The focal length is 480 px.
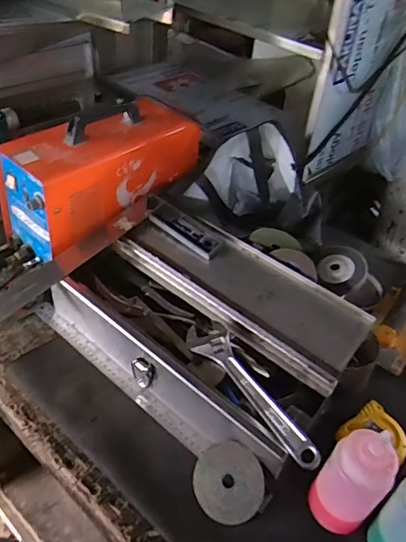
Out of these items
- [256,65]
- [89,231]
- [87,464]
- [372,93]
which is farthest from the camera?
[256,65]

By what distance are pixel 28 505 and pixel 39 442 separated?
28.75 inches

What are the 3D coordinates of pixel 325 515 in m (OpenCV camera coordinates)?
(0.148, 0.293, 0.623)

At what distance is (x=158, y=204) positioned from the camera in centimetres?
85.9

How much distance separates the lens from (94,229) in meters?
0.892

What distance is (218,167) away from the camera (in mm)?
931

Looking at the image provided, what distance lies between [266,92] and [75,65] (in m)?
0.737

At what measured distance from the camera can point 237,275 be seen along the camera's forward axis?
2.605 ft

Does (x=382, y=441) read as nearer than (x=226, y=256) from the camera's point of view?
Yes

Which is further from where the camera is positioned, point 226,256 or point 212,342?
point 226,256

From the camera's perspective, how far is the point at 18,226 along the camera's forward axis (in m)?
0.883

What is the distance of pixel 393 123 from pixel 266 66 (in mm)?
659

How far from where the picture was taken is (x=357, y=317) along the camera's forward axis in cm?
72.7

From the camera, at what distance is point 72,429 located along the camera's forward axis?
0.688 meters

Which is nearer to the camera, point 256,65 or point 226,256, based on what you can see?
point 226,256

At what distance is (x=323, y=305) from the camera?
0.730 metres

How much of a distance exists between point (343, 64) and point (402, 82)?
0.211 metres

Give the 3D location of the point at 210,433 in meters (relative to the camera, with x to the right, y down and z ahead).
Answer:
(0.009, 0.221, 0.692)

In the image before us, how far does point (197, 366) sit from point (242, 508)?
184 millimetres

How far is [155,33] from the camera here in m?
1.454

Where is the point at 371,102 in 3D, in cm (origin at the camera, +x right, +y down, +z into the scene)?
(37.9, -37.9, 104.0)

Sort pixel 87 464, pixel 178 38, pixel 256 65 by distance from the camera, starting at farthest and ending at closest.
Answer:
pixel 178 38 → pixel 256 65 → pixel 87 464

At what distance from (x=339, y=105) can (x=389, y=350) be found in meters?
0.475
